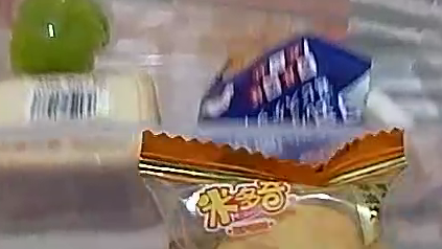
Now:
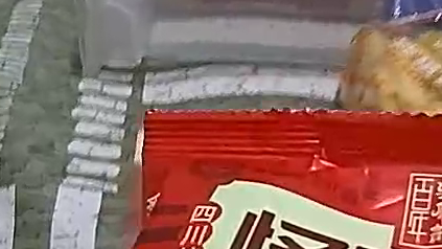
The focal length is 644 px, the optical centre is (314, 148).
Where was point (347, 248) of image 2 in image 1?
out of view
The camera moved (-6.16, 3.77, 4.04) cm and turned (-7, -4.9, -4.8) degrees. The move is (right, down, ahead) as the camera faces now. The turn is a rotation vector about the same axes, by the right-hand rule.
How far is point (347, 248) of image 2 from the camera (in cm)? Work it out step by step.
Match in image 1: out of view, so can't triangulate
Depth ≈ 10.3 cm
